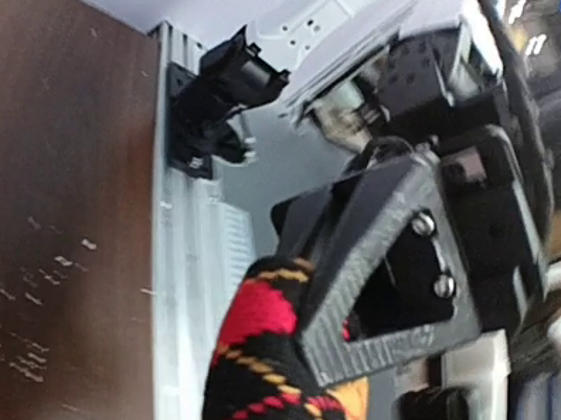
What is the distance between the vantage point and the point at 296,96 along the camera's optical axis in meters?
0.860

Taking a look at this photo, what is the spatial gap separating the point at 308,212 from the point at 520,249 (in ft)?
0.244

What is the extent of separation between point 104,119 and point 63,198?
0.425 feet

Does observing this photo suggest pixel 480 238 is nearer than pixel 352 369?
No

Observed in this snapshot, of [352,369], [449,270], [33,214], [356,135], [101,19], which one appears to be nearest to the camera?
[352,369]

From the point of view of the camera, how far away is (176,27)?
72.9cm

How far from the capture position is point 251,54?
0.499 m

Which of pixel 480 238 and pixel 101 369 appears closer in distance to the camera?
pixel 480 238

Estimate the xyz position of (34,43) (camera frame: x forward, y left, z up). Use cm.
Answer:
(46.9, 27.2, 19.5)

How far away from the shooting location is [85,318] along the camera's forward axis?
13.80 inches

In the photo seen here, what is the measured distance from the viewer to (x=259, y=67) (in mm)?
512

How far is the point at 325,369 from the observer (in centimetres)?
10.7

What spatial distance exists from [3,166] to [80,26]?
0.887 feet

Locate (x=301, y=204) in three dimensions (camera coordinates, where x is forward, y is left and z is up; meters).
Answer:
(0.167, -0.007, 0.002)

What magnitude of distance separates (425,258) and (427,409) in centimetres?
7.0

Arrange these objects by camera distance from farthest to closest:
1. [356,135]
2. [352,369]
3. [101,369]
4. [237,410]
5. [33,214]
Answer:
[356,135] > [33,214] > [101,369] > [352,369] > [237,410]

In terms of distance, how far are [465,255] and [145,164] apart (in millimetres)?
412

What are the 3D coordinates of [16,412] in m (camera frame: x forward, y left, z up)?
(0.266, 0.178, -0.134)

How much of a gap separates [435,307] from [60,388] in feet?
0.915

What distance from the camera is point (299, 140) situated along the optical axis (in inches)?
32.96

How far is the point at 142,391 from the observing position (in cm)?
35.3

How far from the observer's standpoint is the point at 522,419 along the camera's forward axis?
894 millimetres
